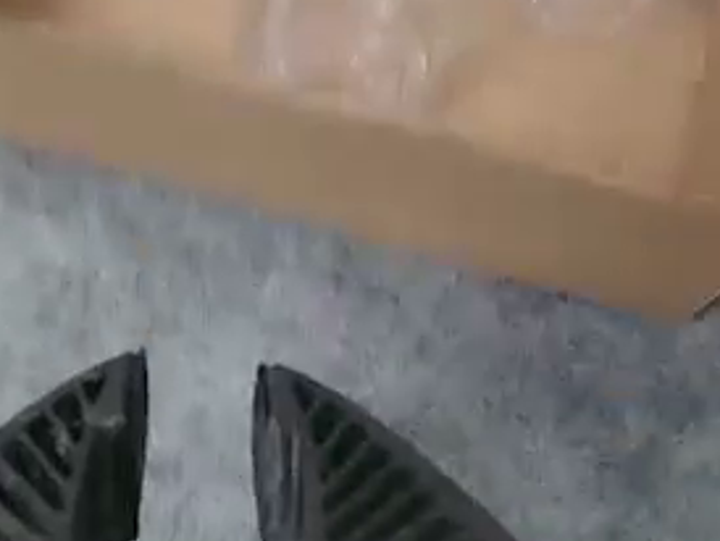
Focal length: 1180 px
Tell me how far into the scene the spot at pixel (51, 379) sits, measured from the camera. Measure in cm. 21.2
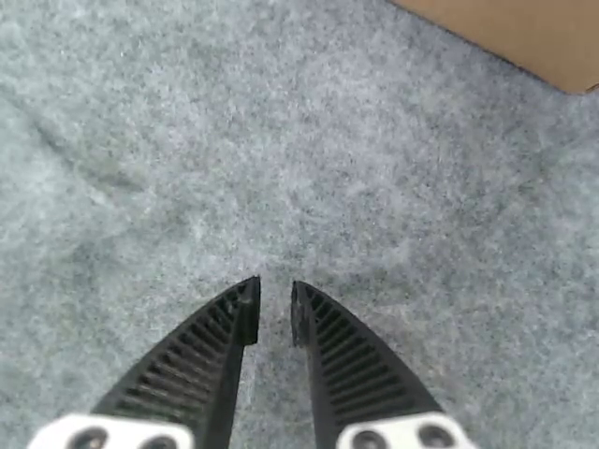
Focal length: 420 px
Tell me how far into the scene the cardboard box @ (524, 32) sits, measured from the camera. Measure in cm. 13.9
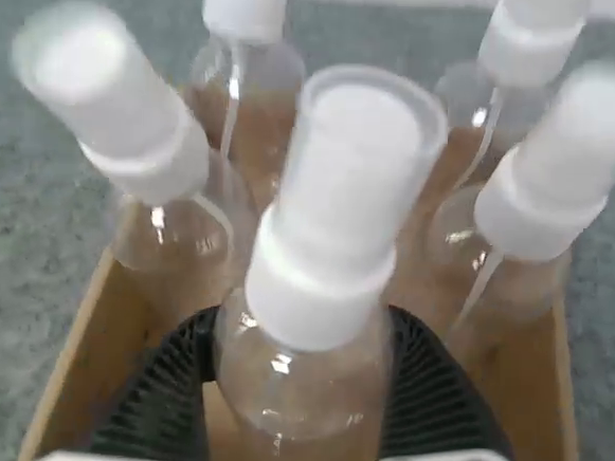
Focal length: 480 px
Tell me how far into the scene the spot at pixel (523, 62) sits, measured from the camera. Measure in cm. 13.2
